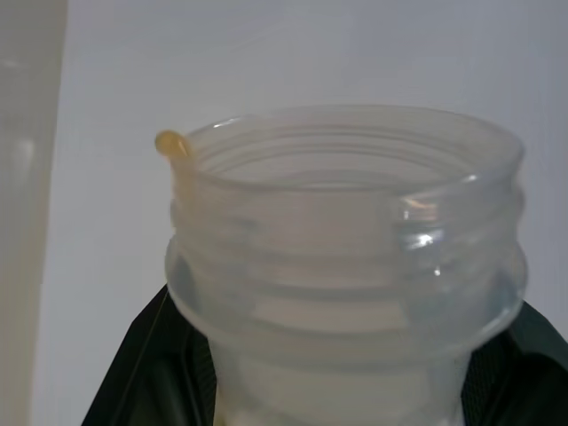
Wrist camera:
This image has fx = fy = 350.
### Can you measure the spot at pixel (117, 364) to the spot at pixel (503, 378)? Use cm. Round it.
7 cm

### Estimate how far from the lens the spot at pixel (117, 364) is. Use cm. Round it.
6 cm

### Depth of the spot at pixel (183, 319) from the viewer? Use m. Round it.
0.07 m

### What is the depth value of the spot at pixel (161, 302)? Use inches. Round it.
3 in

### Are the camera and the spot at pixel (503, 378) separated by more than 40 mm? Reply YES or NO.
YES

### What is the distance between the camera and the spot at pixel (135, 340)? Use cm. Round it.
6 cm

